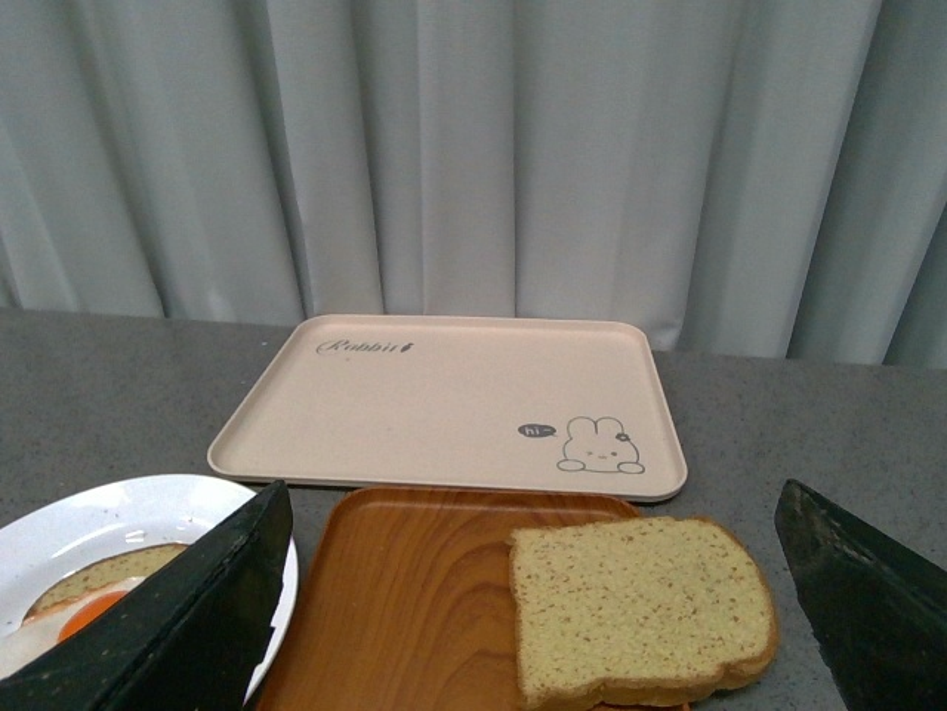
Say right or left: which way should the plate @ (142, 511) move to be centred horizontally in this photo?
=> right
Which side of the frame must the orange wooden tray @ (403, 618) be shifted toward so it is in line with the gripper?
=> right
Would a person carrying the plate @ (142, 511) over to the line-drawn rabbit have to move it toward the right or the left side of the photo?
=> right
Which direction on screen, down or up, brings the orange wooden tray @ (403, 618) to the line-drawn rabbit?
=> up
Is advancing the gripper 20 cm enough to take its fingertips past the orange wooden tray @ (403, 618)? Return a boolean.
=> true
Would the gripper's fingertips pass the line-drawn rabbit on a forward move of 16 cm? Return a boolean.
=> false
